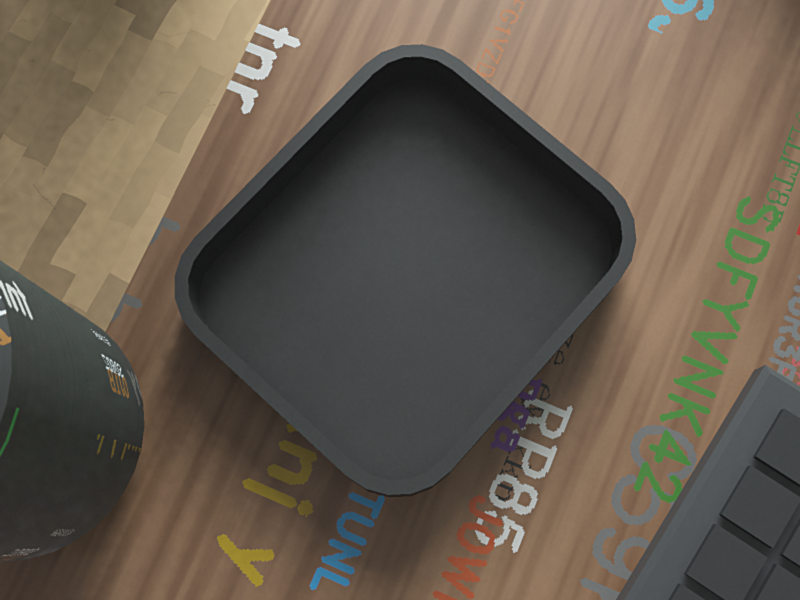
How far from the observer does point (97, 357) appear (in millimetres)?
263

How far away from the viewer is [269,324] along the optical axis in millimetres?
308

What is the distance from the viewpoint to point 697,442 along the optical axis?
0.302 metres

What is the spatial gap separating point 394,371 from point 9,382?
0.129 m

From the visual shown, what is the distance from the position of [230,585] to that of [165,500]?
3.1cm

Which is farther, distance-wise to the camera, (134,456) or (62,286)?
(62,286)

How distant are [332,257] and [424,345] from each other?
39 millimetres

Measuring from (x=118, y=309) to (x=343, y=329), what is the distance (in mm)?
69

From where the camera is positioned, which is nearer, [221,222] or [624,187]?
[221,222]

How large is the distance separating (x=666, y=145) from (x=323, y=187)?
10.8 centimetres

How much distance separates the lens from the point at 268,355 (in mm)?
306

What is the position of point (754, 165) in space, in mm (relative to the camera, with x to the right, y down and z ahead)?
(111, -42, 321)

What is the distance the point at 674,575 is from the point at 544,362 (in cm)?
6.8

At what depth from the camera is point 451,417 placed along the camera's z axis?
0.989 feet

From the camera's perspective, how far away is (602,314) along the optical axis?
31.1cm

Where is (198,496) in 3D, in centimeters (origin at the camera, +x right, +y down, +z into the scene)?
(-5.9, 5.7, 30.0)

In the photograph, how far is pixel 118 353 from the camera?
0.293 m

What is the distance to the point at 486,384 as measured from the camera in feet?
0.996

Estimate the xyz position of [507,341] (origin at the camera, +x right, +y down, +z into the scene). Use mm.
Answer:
(32, 12, 306)

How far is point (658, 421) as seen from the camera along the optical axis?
30.4cm

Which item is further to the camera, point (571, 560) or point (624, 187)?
point (624, 187)
